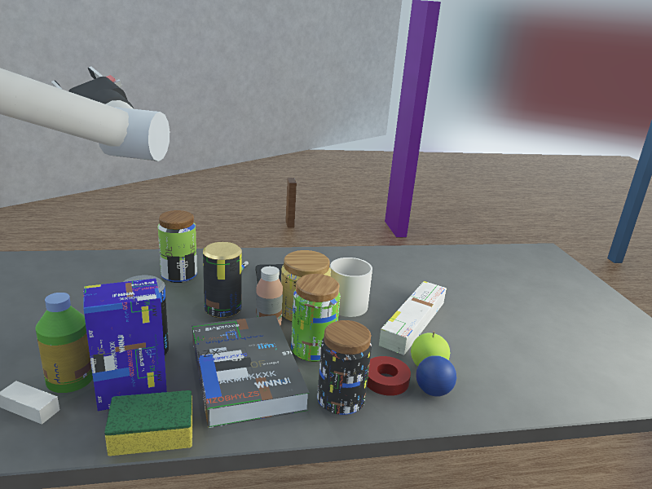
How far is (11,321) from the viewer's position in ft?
2.945

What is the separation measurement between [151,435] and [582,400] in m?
0.622

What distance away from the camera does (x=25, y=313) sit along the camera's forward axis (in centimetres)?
92.2

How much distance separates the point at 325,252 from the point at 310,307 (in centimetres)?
42.5

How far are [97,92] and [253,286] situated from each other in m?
0.443

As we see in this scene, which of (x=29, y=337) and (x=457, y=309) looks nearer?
(x=29, y=337)

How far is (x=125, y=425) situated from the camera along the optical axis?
65.2cm

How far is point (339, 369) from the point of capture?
713 mm

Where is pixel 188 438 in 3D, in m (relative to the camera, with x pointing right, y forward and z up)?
(-0.171, 0.670, -0.242)

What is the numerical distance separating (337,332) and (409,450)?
0.614ft

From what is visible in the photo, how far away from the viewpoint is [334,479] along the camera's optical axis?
1.719 m

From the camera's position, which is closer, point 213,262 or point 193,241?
point 213,262

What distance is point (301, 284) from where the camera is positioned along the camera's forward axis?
82.3 cm

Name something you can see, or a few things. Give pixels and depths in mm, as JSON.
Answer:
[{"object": "can", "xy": [222, 279], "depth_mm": 913}, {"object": "ball", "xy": [436, 376], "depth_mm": 769}, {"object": "book", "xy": [247, 371], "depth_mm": 773}, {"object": "box", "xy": [411, 318], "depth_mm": 928}]

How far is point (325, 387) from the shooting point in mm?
737

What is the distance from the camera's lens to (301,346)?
84.2cm

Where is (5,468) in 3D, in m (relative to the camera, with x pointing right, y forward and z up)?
(-0.377, 0.631, -0.263)

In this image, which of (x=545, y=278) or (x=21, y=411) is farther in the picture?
(x=545, y=278)
